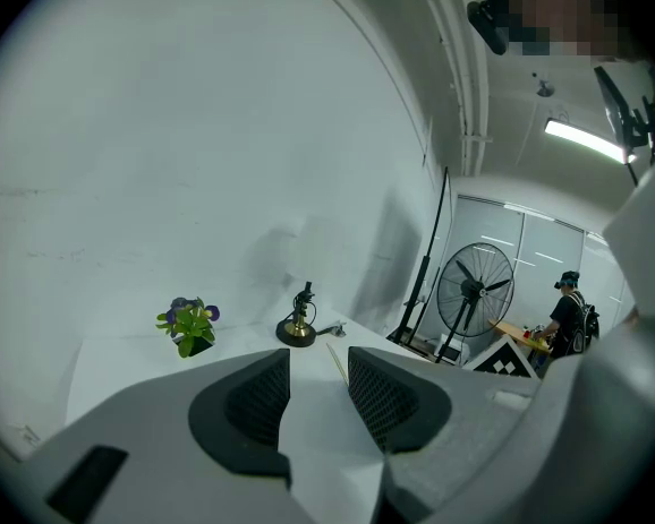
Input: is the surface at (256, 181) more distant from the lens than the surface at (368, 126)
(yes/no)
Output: no
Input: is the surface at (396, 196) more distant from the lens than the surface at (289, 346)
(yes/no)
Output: yes
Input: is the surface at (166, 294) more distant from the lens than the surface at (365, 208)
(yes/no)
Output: no
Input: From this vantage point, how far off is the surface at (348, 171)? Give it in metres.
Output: approximately 0.674 metres
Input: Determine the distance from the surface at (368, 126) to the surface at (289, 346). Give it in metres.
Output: approximately 0.997 metres
